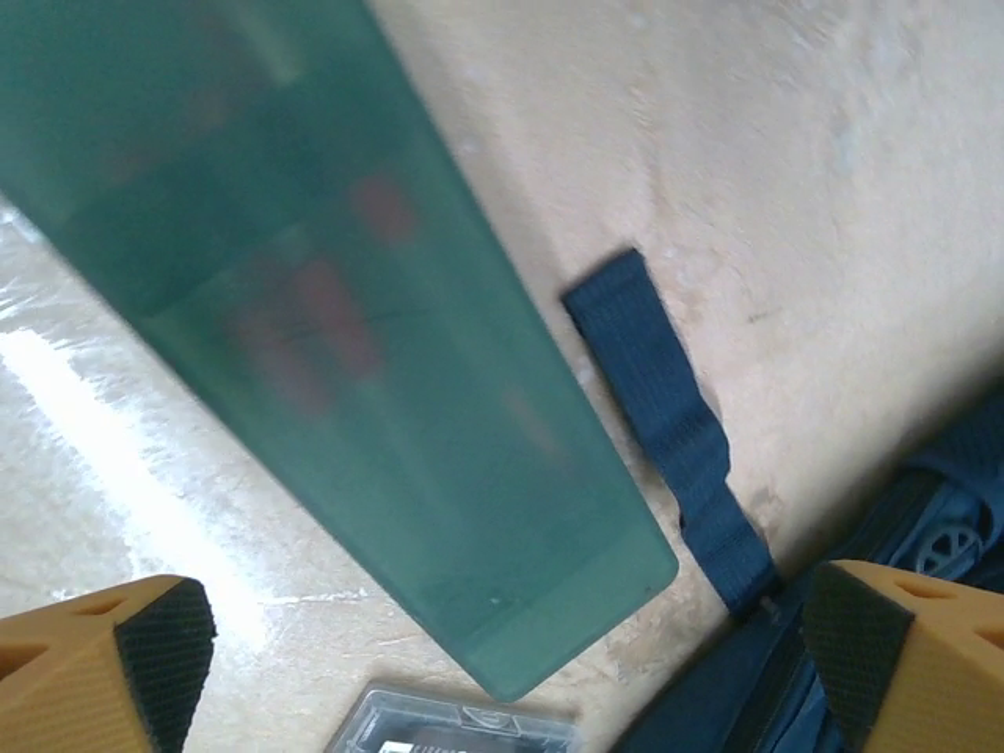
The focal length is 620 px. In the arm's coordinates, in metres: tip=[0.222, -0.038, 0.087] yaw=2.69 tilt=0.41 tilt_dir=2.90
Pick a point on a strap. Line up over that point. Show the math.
Strap: pixel (667, 440)
Where the gripper would land: (401, 426)
Error right in the picture ≈ 0.082 m
Error up in the picture ≈ -0.022 m
Picture right, in the arm's axes = (cos(yaw), sin(yaw)) = (cos(2.69), sin(2.69)) = (-0.900, 0.436)
Picture up, in the arm's axes = (-sin(yaw), cos(yaw)) = (-0.436, -0.900)
Move = error right * picture right + error up * picture up = 0.082 * (-0.900, 0.436) + (-0.022) * (-0.436, -0.900) = (-0.064, 0.056) m
Goal = tip + move = (0.222, -0.038) + (-0.064, 0.056) = (0.158, 0.018) m
Length of the move = sqrt((-0.064)^2 + 0.056^2) = 0.085 m
Lined up before the move (within 0.02 m)? 0.085 >= 0.02, so no
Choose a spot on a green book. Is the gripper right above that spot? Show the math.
Green book: pixel (363, 345)
Where the gripper would land: (401, 426)
Error right in the picture ≈ -0.008 m
Error up in the picture ≈ 0.021 m
Picture right, in the arm's axes = (cos(yaw), sin(yaw)) = (cos(2.69), sin(2.69)) = (-0.900, 0.436)
Picture up, in the arm's axes = (-sin(yaw), cos(yaw)) = (-0.436, -0.900)
Move = error right * picture right + error up * picture up = -0.008 * (-0.900, 0.436) + 0.021 * (-0.436, -0.900) = (-0.002, -0.022) m
Goal = tip + move = (0.222, -0.038) + (-0.002, -0.022) = (0.220, -0.060) m
Length of the move = sqrt((-0.002)^2 + (-0.022)^2) = 0.022 m
Lined up (within 0.02 m)? 0.022 >= 0.02, so no
